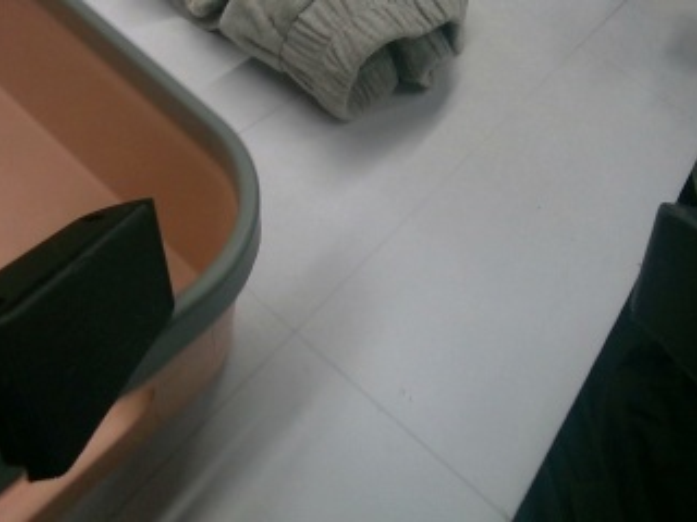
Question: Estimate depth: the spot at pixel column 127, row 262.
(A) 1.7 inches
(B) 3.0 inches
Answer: B

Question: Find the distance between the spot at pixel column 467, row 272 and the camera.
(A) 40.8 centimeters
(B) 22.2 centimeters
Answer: B

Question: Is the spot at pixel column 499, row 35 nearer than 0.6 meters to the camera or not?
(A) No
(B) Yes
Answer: B

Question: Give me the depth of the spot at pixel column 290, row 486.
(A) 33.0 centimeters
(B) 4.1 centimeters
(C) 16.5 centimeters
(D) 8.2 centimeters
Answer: C

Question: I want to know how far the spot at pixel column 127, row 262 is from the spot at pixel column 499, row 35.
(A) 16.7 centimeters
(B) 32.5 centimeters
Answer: B

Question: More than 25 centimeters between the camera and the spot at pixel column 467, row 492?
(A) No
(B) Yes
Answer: A

